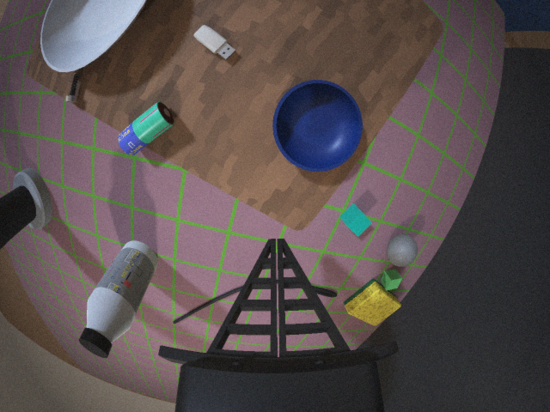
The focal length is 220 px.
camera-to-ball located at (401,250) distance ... 8.9 inches
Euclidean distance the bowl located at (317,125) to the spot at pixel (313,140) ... 0.6 inches
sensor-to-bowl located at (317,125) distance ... 7.3 inches
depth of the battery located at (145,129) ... 5.9 inches
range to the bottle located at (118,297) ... 5.9 inches
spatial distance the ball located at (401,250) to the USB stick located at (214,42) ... 11.5 inches
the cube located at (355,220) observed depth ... 8.4 inches
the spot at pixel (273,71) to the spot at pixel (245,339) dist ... 15.3 inches
